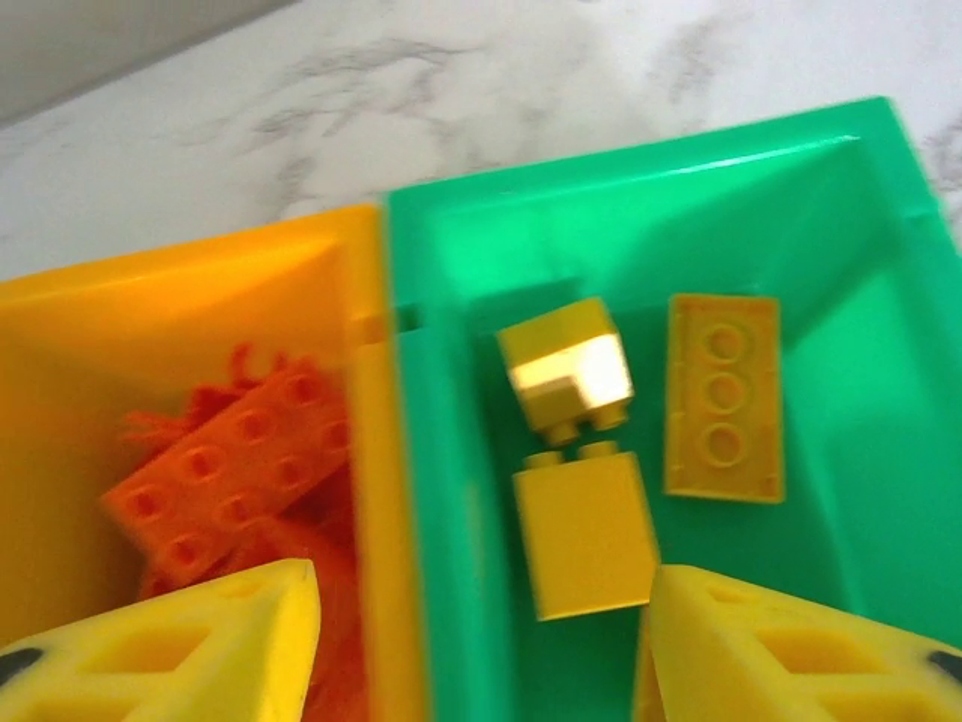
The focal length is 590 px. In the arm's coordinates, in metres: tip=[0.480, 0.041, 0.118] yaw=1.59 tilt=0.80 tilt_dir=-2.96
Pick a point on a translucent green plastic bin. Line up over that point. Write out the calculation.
Translucent green plastic bin: at (842, 226)
Going straight down, the gripper lands at: (527, 592)
Gap right in the picture ≈ 0.082 m
Gap up in the picture ≈ 0.084 m
Picture right, in the arm's axes = (cos(yaw), sin(yaw)) = (cos(1.59), sin(1.59)) = (-0.019, 1.000)
Picture up, in the arm's axes = (-sin(yaw), cos(yaw)) = (-1.000, -0.019)
Move = gap right × picture right + gap up × picture up = 0.082 × (-0.019, 1.000) + 0.084 × (-1.000, -0.019) = (-0.086, 0.080) m
Goal = tip + move = (0.480, 0.041) + (-0.086, 0.080) = (0.394, 0.121) m
Distance to move = √((-0.086)² + 0.080²) = 0.117 m
Lined up before moving (within 0.02 m)? 0.117 ≥ 0.02, so no
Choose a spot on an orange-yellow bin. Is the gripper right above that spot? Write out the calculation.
Orange-yellow bin: at (151, 301)
Going straight down, the gripper lands at: (527, 592)
Gap right in the picture ≈ -0.097 m
Gap up in the picture ≈ 0.072 m
Picture right, in the arm's axes = (cos(yaw), sin(yaw)) = (cos(1.59), sin(1.59)) = (-0.019, 1.000)
Picture up, in the arm's axes = (-sin(yaw), cos(yaw)) = (-1.000, -0.019)
Move = gap right × picture right + gap up × picture up = -0.097 × (-0.019, 1.000) + 0.072 × (-1.000, -0.019) = (-0.070, -0.098) m
Goal = tip + move = (0.480, 0.041) + (-0.070, -0.098) = (0.410, -0.057) m
Distance to move = √((-0.070)² + (-0.098)²) = 0.120 m
Lined up (within 0.02 m)? 0.120 ≥ 0.02, so no
